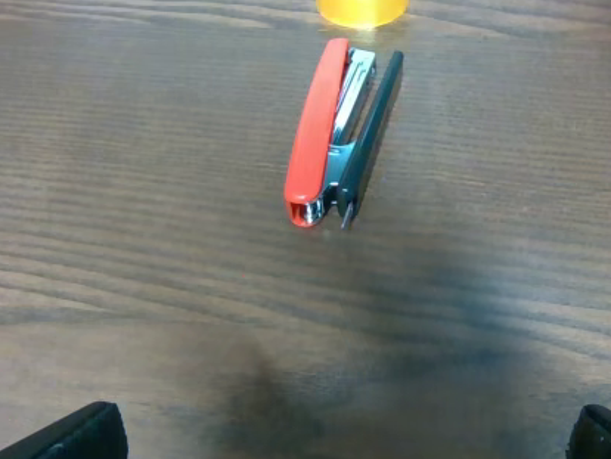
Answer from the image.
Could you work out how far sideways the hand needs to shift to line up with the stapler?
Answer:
0.5 cm left
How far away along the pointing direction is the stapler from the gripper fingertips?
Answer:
13.1 cm
